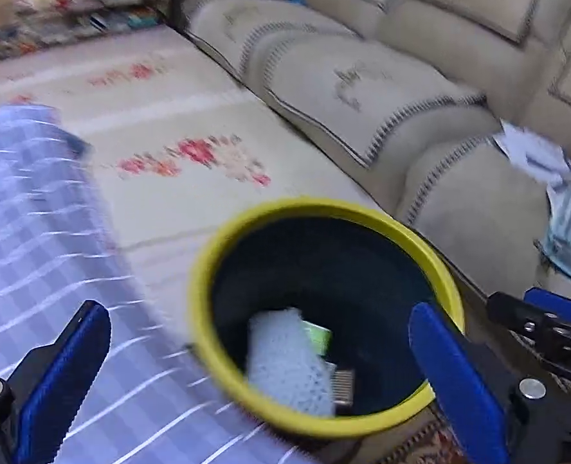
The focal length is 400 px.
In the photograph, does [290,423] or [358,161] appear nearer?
[290,423]

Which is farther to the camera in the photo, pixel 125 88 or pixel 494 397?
pixel 125 88

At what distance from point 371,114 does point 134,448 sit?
1.016 meters

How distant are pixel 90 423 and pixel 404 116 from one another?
101.1cm

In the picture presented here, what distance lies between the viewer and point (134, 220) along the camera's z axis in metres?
0.983

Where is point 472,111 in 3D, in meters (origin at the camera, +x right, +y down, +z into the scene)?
(0.586, -0.360, 1.091)

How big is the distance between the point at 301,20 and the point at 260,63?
1.134 ft

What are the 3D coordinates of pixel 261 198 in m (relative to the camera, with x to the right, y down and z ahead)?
(-0.067, -0.092, 1.101)

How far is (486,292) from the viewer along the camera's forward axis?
2.701 ft

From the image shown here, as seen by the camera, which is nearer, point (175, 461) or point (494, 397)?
point (494, 397)

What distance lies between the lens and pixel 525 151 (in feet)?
2.993

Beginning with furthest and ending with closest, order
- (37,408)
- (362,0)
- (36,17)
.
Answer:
1. (36,17)
2. (362,0)
3. (37,408)

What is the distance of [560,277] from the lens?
0.681m

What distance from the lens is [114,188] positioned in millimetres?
1060

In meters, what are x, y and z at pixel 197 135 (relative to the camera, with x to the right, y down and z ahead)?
(-0.300, -0.328, 1.298)

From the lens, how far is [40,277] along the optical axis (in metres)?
0.227

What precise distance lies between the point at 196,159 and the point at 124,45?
1.155 m

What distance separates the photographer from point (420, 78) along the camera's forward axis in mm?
1171

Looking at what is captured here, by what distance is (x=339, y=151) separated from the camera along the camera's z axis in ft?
3.863

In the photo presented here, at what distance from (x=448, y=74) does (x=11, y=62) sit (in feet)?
7.115

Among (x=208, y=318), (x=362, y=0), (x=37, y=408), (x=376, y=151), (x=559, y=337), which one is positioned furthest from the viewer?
(x=362, y=0)

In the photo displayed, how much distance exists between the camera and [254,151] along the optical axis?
126.0cm

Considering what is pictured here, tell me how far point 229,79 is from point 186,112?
0.352 meters
